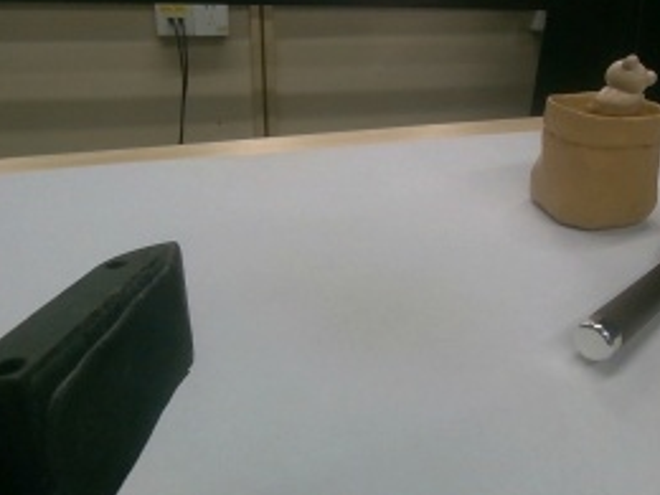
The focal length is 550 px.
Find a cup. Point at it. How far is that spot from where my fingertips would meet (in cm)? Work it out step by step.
Where the fingertips would meet: pixel (435, 265), depth ≈ 11.4 cm
Cup: pixel (597, 158), depth ≈ 34.2 cm
Ahead = object depth − fingertip depth = 34.2 − 11.4 = 22.8 cm
Right of the fingertips ≈ 12.0 cm
Down from the fingertips ≈ -5.1 cm
Total distance = √(ahead² + right² + down²) = √(22.8² + 12.0² + (-5.1)²) = 26.3 cm
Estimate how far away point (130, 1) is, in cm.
124.3
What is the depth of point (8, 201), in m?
0.357
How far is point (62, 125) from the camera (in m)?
1.327
